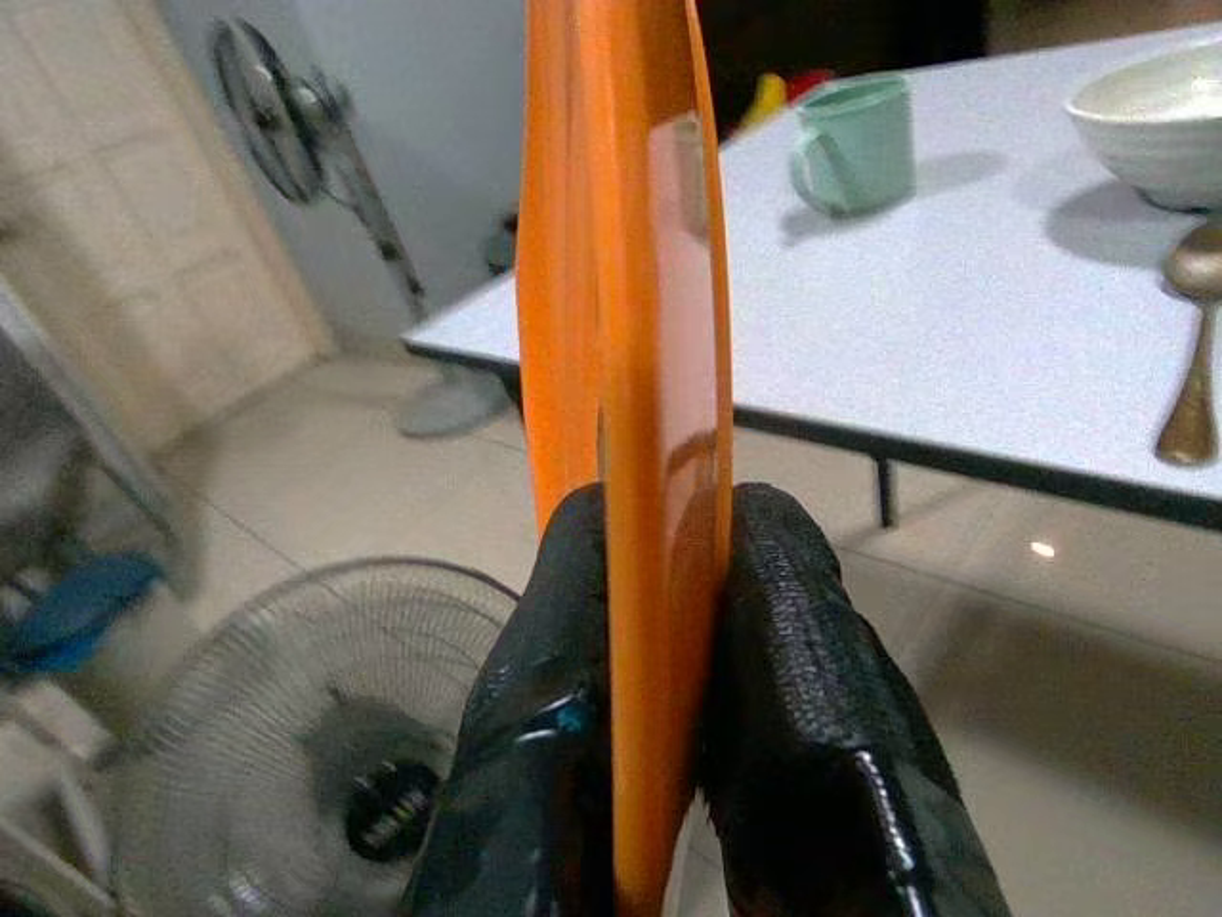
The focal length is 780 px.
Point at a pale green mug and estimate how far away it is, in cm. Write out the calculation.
Location: (854, 140)
Edges: (791, 151), (911, 143)
Apparent size = √((911 - 791)² + (151 - 143)²) = 120 px
True size ≈ 8.8 cm
Distance from the camera = focal length · true size / apparent size = 780 · 8.8 / 120 = 57.2 cm
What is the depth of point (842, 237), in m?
0.524
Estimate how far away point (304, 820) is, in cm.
67.6
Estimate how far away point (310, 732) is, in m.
0.711
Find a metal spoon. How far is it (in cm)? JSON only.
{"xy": [1194, 392], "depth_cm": 29.8}
